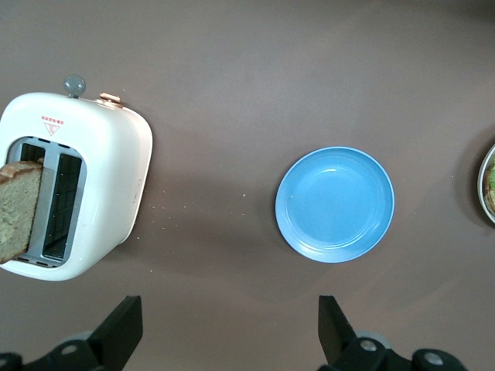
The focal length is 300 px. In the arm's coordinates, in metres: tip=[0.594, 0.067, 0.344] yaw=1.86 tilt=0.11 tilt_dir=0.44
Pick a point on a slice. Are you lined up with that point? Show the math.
Slice: at (21, 175)
Going straight down, the gripper lands at: (240, 183)
Gap right in the picture ≈ -0.227 m
Gap up in the picture ≈ 0.050 m
Picture right, in the arm's axes = (cos(yaw), sin(yaw)) = (cos(1.86), sin(1.86)) = (-0.285, 0.958)
Picture up, in the arm's axes = (-sin(yaw), cos(yaw)) = (-0.958, -0.285)
Move = gap right × picture right + gap up × picture up = -0.227 × (-0.285, 0.958) + 0.050 × (-0.958, -0.285) = (0.017, -0.232) m
Goal = tip + move = (0.594, 0.067) + (0.017, -0.232) = (0.611, -0.165) m
Distance to move = √(0.017² + (-0.232)²) = 0.233 m
Lined up (within 0.02 m)? 0.233 ≥ 0.02, so no
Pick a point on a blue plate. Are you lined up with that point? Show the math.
Blue plate: at (334, 202)
Going straight down, the gripper lands at: (240, 183)
Gap right in the picture ≈ 0.161 m
Gap up in the picture ≈ -0.037 m
Picture right, in the arm's axes = (cos(yaw), sin(yaw)) = (cos(1.86), sin(1.86)) = (-0.285, 0.958)
Picture up, in the arm's axes = (-sin(yaw), cos(yaw)) = (-0.958, -0.285)
Move = gap right × picture right + gap up × picture up = 0.161 × (-0.285, 0.958) + (-0.037) × (-0.958, -0.285) = (-0.010, 0.165) m
Goal = tip + move = (0.594, 0.067) + (-0.010, 0.165) = (0.584, 0.232) m
Distance to move = √((-0.010)² + 0.165²) = 0.165 m
Lined up (within 0.02 m)? 0.165 ≥ 0.02, so no
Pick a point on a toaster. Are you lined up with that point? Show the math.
Toaster: at (93, 143)
Going straight down, the gripper lands at: (240, 183)
Gap right in the picture ≈ -0.161 m
Gap up in the picture ≈ 0.080 m
Picture right, in the arm's axes = (cos(yaw), sin(yaw)) = (cos(1.86), sin(1.86)) = (-0.285, 0.958)
Picture up, in the arm's axes = (-sin(yaw), cos(yaw)) = (-0.958, -0.285)
Move = gap right × picture right + gap up × picture up = -0.161 × (-0.285, 0.958) + 0.080 × (-0.958, -0.285) = (-0.031, -0.177) m
Goal = tip + move = (0.594, 0.067) + (-0.031, -0.177) = (0.563, -0.110) m
Distance to move = √((-0.031)² + (-0.177)²) = 0.180 m
Lined up (within 0.02 m)? 0.180 ≥ 0.02, so no
